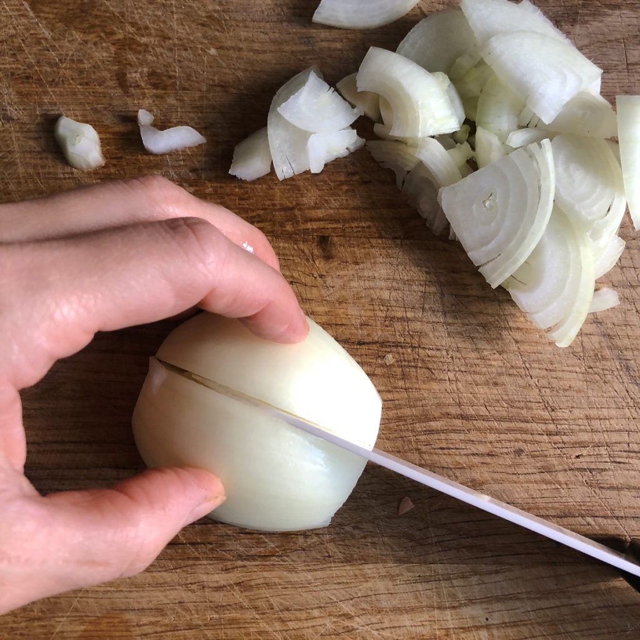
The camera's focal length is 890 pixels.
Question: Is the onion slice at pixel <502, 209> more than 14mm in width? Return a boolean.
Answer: True

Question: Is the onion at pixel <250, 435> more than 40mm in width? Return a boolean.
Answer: True

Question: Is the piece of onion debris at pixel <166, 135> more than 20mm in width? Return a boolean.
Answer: False

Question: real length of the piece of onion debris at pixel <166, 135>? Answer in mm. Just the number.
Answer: 22

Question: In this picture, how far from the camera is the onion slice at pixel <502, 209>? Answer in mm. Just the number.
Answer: 276

